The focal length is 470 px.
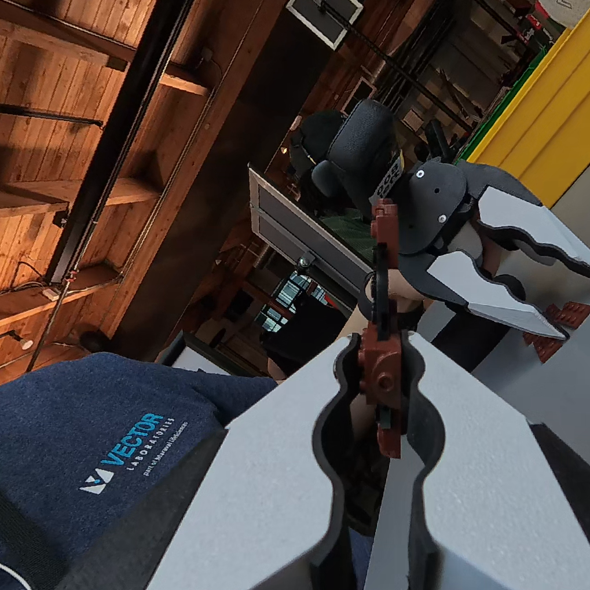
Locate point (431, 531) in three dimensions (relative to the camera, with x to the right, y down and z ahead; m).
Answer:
(0.021, 0.037, 0.065)

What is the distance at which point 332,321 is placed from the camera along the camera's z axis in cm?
157.3

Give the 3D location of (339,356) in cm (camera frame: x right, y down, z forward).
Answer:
(1.2, 1.6, 11.6)

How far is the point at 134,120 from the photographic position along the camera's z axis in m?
4.29

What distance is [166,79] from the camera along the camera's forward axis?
4.61 meters

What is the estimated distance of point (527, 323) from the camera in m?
0.27

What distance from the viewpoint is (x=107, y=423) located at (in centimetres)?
40.3

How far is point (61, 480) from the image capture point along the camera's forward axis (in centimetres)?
34.1

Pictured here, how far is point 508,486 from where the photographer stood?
0.232ft

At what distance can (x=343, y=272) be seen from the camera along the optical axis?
0.90 meters

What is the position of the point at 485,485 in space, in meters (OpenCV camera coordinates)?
(0.033, 0.033, 0.071)

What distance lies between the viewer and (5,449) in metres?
0.36
